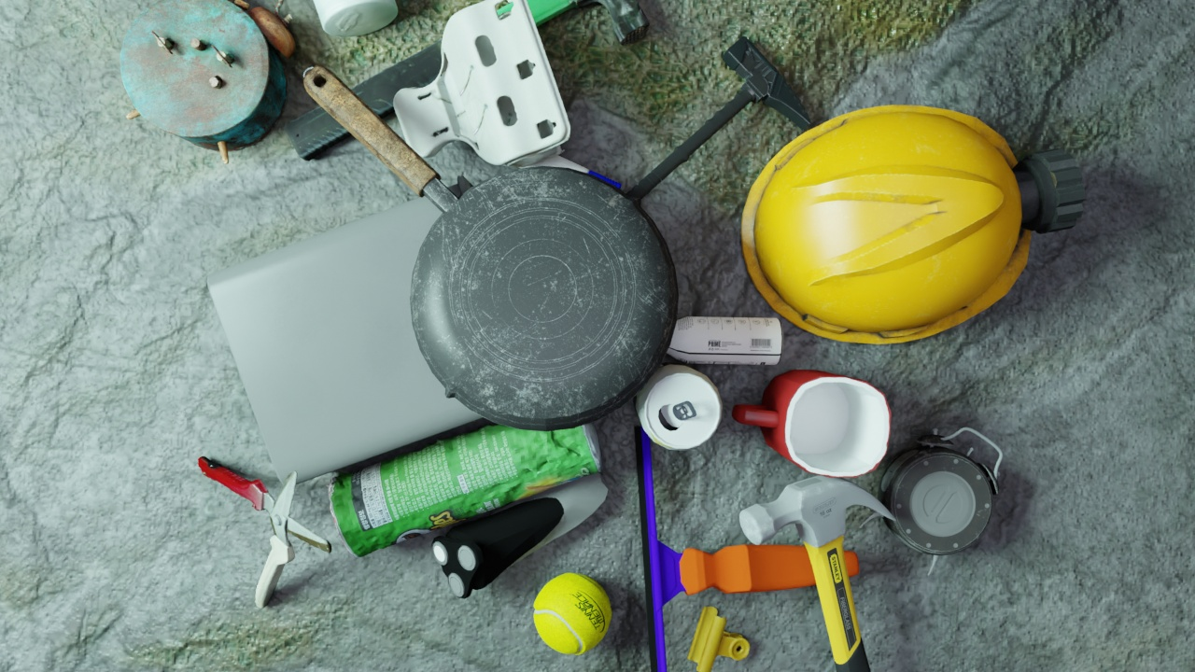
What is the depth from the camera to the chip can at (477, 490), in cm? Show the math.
Edges: (334, 521), (595, 430)
True size parallel to the image plane ≈ 23.4 cm
Size in the image = √((595 - 334)² + (521 - 430)²) = 276 px
Focal length ≈ 860 px
Distance from the camera = focal length × true size / size in the image = 860 × 23.4 / 276 = 72.9 cm
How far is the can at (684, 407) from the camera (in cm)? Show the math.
Edges: (635, 407), (722, 407)
True size parallel to the image plane ≈ 7.0 cm
Size in the image = 722 - 635 = 87 px
Distance from the camera = focal length × true size / size in the image = 860 × 7.0 / 87 = 69.2 cm
